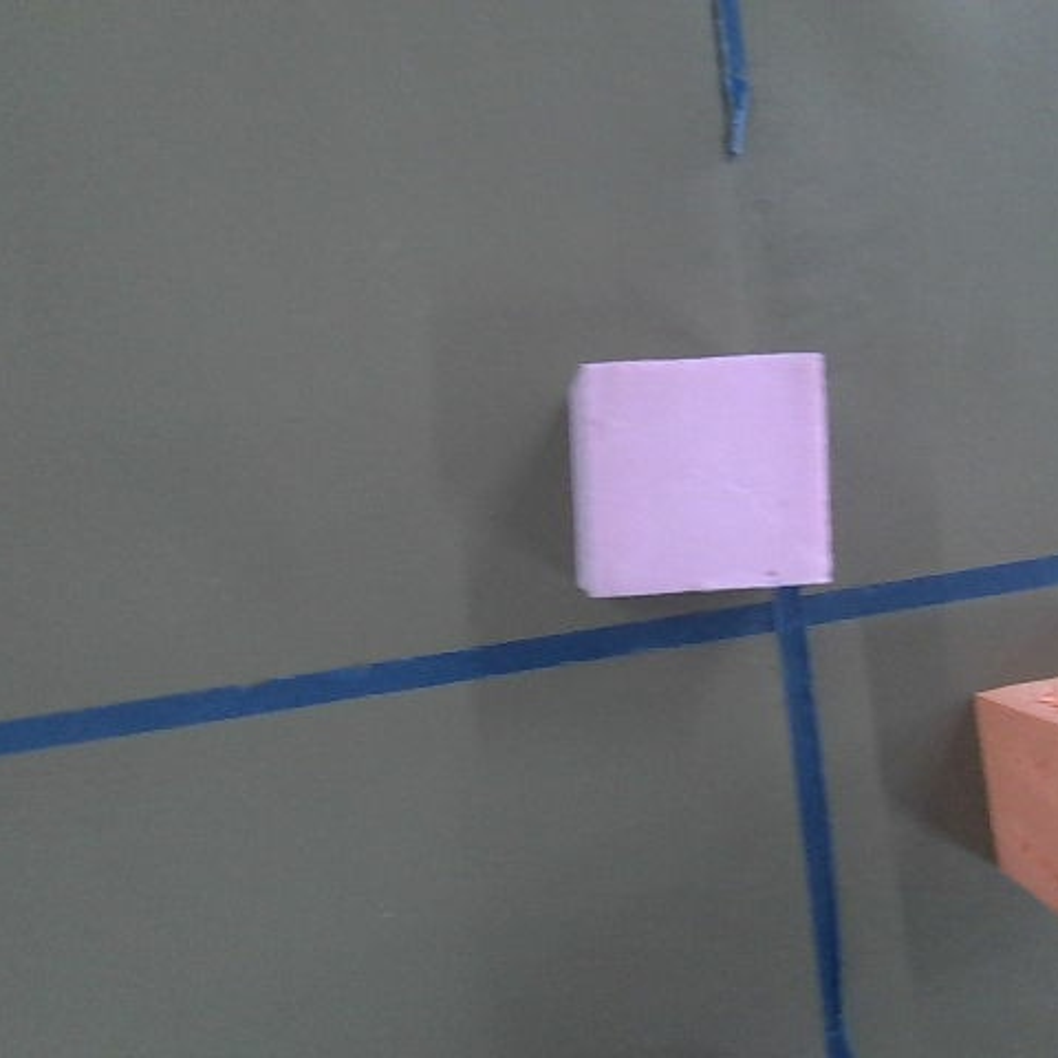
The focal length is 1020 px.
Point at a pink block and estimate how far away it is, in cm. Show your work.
Pixel: (699, 452)
Endpoints: (695, 360), (707, 589)
Span in the image = √((707 − 695)² + (589 − 360)²) = 229 px
Actual span ≈ 5.9 cm
Depth = focal length × actual span / span in the image = 1020 × 5.9 / 229 = 26.3 cm
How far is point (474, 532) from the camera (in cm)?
31.2
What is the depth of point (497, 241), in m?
0.312
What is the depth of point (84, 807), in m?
0.297
